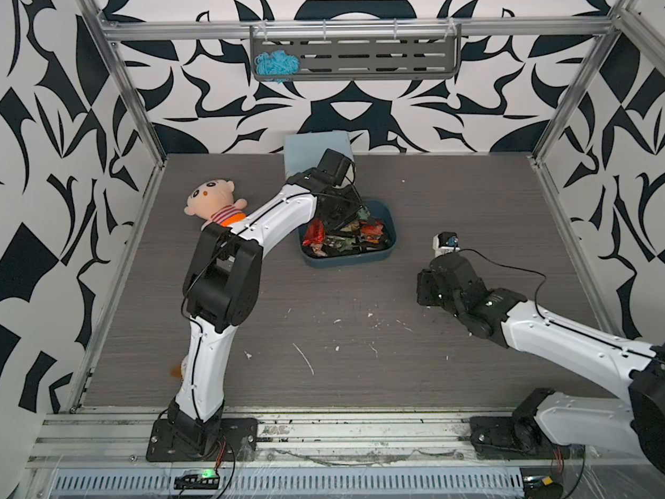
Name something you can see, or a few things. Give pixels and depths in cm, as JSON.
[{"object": "green floral tea bag", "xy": [351, 244], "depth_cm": 96.9}]
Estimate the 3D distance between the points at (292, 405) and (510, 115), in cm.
96.3
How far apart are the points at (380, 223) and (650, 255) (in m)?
0.583
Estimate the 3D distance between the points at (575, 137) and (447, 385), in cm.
75.7
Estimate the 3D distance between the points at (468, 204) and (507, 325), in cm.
57.6
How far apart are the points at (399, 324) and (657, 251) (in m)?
0.554
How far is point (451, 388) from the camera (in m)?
0.825
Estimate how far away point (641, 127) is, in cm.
87.1
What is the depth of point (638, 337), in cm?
88.5
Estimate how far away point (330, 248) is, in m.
0.978
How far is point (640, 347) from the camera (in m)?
0.470
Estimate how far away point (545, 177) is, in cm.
123.4
